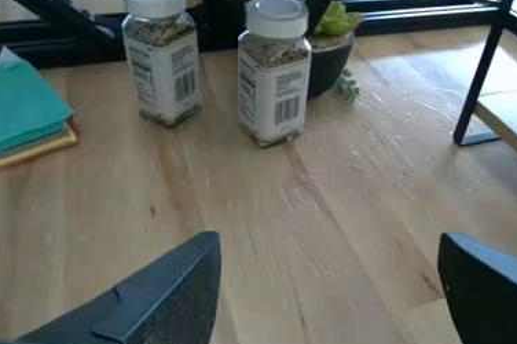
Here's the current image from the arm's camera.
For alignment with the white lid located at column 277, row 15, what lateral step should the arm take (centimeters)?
left by 2.0
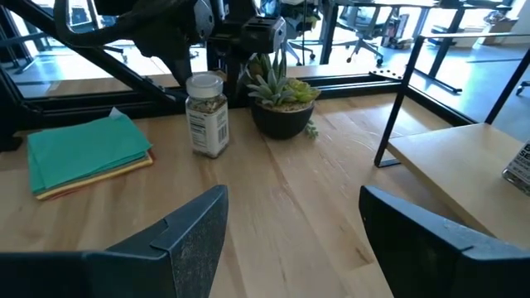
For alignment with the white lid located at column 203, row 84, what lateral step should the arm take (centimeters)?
left by 9.2
